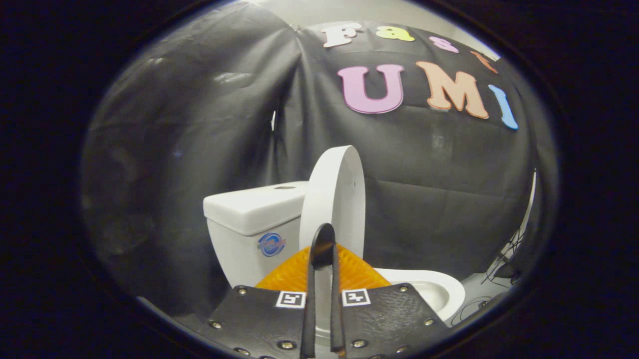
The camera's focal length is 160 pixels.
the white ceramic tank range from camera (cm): 18
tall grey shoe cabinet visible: NO.
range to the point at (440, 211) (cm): 57
